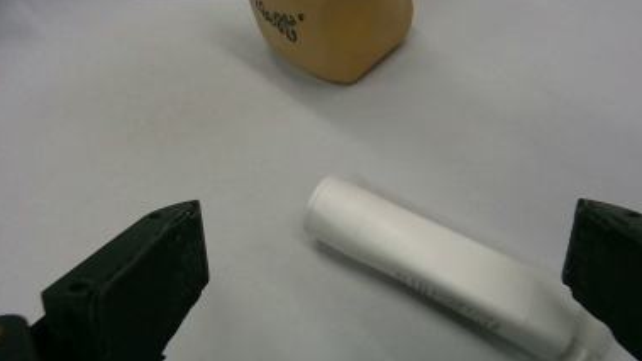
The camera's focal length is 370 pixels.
Move the white tube, not the camera: which way, horizontally, gets it centred in the image? Left
If the robot picked up the tan cup, which horizontal direction would it need to carry it to reach the white tube? Right
Would the white tube be too wide for fingers opened to 9 millimeters? (yes/no) Yes
